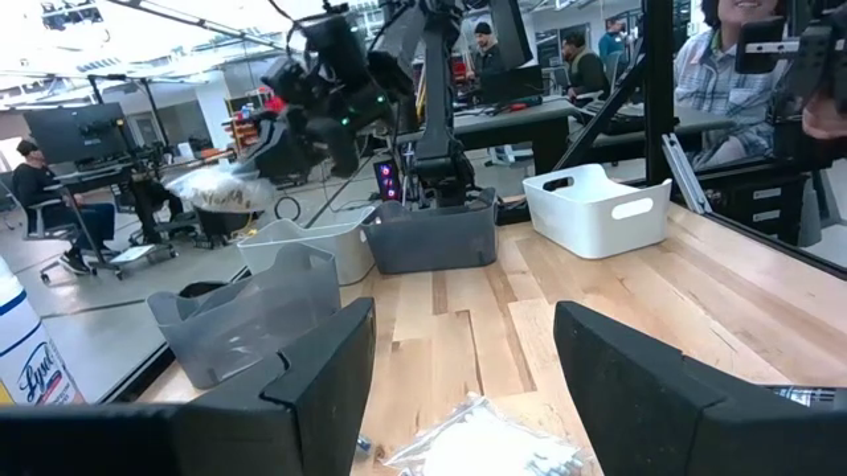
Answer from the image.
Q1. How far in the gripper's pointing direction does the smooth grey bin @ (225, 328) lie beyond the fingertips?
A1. Approx. 9.9 inches

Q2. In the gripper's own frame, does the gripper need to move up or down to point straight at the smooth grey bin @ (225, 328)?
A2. Down

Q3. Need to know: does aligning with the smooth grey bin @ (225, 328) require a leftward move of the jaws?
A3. Yes

